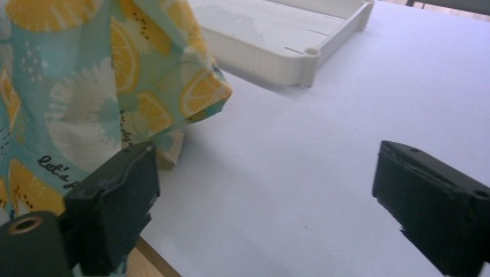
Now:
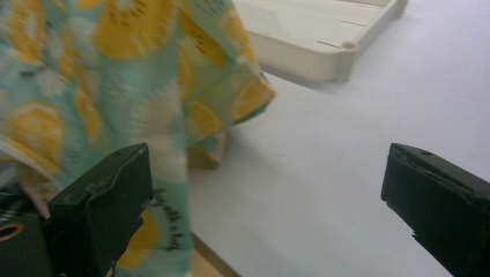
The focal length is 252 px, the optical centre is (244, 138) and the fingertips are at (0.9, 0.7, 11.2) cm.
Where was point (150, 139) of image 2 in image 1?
[74, 124]
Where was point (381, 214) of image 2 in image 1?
[340, 216]
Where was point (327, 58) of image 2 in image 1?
[291, 62]
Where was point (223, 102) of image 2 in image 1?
[173, 95]
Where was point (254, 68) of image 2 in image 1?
[206, 61]
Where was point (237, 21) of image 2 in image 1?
[185, 7]
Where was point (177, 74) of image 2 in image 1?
[110, 56]
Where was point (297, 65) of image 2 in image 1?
[261, 68]
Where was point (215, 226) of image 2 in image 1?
[166, 228]
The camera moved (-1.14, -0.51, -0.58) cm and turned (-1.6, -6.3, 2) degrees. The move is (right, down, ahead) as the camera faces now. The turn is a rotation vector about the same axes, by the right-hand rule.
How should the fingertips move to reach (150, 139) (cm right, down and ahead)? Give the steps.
Same point in image 1: (74, 124)
Lens distortion: small
Corrected for the turn = (74, 124) rotated by (1.6, 6.3, -2) degrees = (111, 123)
Shift in x = 111 - 150 = -39 px
Pixels from centre = 111 - 244 = -133 px
Depth = (focal length · move right - pixels from centre · move ahead) / shift = (252 · (-1.14) - (-133) · (-0.58)) / (-39) = (-287.28 - 77.14) / (-39) = -364.42 / (-39) = 9.3 cm
Right of the camera = (x - centre x) · depth / focal length = (150 - 244) · 9.3 / 252 = -3.5 cm
Down from the camera = (y - centre y) · depth / focal length = (139 - 138) · 9.3 / 252 = 0.0 cm
From the fingertips = (right, down, depth) - fingertips = (-3.5, 0.0, 9.3) - (0.9, 0.7, 11.2) = (-4.4, -0.7, -1.9) cm
Between the fingers? maybe
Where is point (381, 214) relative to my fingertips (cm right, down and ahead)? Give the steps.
Same point in image 1: (340, 216)
Lens distortion: small, but the parallax is too slight for a reliable depth
Estimated depth ≈ 16.9 cm
Right of the camera = (x - centre x) · depth / focal length = (381 - 244) · 16.9 / 252 = 9.2 cm
Down from the camera = (y - centre y) · depth / focal length = (214 - 138) · 16.9 / 252 = 5.1 cm
From the fingertips = (right, down, depth) - fingertips = (9.2, 5.1, 16.9) - (0.9, 0.7, 11.2) = (8.3, 4.4, 5.7) cm
Between the fingers? no
